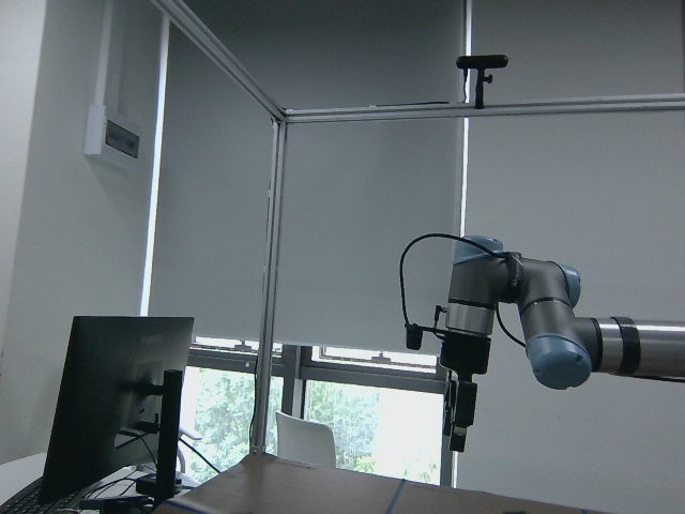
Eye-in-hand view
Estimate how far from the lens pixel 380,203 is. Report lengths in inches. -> 69 inches
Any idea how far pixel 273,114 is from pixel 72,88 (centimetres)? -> 68 centimetres
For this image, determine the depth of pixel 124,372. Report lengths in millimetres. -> 984 millimetres
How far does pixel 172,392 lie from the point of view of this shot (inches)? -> 40 inches
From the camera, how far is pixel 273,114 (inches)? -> 63 inches
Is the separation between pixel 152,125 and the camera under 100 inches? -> Yes
